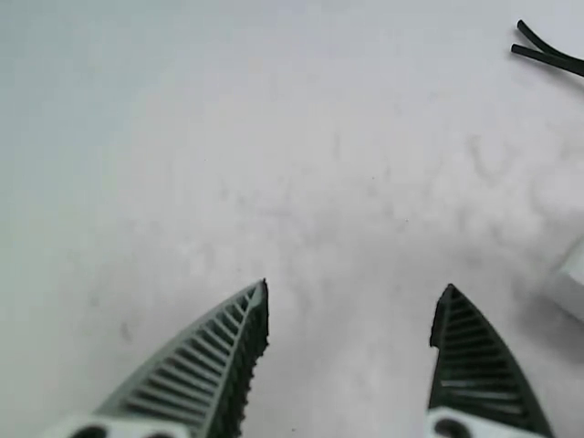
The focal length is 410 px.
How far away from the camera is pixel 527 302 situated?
16.8cm

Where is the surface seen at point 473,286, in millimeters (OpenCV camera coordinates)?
(77, 28, 176)

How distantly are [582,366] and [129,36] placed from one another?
1.194ft

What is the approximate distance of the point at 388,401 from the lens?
161 mm

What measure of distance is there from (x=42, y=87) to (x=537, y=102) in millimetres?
338

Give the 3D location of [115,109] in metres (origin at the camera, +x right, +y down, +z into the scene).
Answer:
(-0.123, -0.076, 0.288)

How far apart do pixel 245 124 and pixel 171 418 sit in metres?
0.202

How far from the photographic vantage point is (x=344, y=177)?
22.0 cm

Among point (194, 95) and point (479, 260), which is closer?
point (479, 260)

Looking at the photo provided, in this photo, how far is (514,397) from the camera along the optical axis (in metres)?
0.082

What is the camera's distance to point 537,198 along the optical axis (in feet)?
0.623

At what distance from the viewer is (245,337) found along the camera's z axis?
0.103m

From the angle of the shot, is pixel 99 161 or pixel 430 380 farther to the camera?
pixel 99 161

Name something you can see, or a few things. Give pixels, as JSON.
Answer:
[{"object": "white block", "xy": [574, 278]}]

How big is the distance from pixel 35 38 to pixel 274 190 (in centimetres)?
28.3

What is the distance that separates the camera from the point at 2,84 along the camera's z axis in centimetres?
33.0

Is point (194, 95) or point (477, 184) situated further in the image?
point (194, 95)

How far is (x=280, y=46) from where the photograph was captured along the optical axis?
11.49 inches
